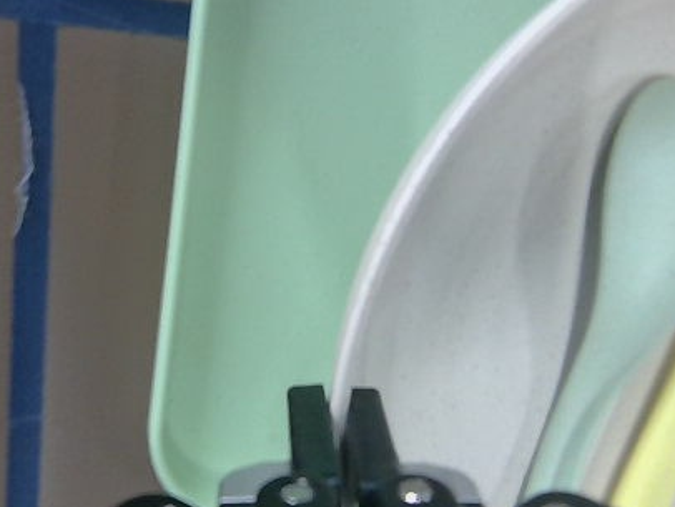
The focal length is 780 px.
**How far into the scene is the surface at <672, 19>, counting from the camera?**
17.0 cm

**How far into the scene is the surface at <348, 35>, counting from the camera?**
24.2 cm

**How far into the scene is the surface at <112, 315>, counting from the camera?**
23.0 cm

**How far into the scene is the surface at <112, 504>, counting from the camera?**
24.4 cm

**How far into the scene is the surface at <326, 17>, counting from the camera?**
23.8 cm

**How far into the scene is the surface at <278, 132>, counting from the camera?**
23.9 cm

